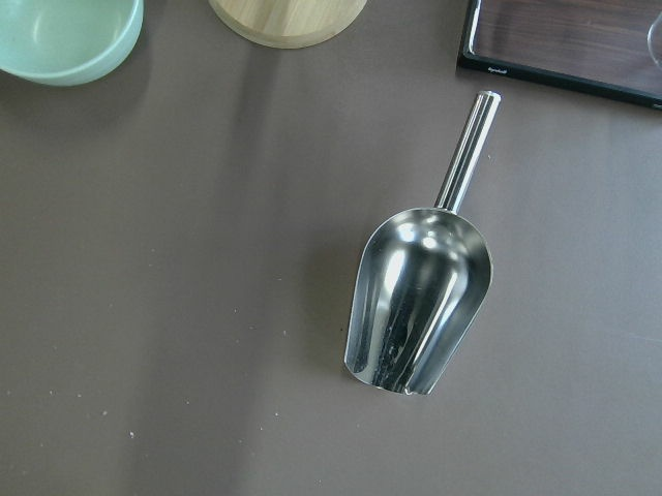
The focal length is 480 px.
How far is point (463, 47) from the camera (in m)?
0.399
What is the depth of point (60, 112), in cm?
39.8
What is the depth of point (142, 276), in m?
0.385
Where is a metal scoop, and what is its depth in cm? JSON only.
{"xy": [424, 278], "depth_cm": 37.0}
